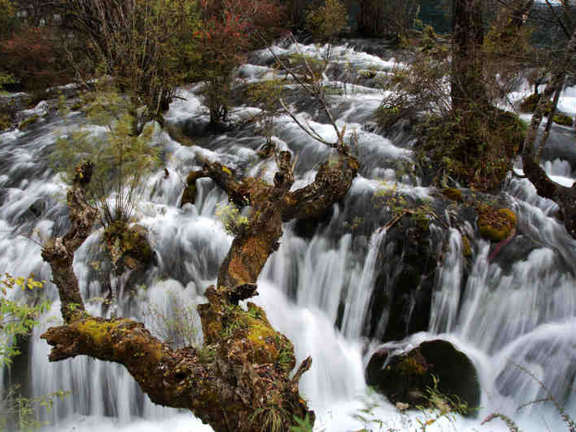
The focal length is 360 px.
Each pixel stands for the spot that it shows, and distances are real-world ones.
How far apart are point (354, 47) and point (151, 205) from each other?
12419mm

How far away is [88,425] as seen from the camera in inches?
183

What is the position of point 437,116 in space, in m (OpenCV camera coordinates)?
(3.04, -2.04, 7.37)

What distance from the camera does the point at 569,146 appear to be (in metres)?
7.38

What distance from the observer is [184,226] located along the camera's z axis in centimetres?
645

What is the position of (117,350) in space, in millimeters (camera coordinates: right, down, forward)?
(-1473, 1164, 3114)

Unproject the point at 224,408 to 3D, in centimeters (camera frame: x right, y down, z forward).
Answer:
(-46, 141, 264)

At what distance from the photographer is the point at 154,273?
561cm

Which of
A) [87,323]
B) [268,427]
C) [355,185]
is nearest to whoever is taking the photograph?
[268,427]

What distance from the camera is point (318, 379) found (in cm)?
492

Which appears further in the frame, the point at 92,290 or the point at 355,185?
the point at 355,185

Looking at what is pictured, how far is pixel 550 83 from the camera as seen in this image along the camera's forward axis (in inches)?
181

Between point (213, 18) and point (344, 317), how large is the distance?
7.52 metres

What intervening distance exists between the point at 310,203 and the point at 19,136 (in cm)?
973

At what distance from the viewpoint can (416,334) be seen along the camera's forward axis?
5.20 metres

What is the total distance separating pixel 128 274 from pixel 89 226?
159cm

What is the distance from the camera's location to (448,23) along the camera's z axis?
17709 mm

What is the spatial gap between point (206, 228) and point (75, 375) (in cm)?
286

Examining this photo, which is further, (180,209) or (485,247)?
(180,209)

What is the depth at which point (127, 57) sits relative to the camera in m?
7.18

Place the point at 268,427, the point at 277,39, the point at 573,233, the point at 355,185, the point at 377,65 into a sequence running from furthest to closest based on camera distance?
the point at 277,39, the point at 377,65, the point at 355,185, the point at 573,233, the point at 268,427

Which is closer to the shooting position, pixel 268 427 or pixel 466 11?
pixel 268 427

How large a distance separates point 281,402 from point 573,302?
426 cm
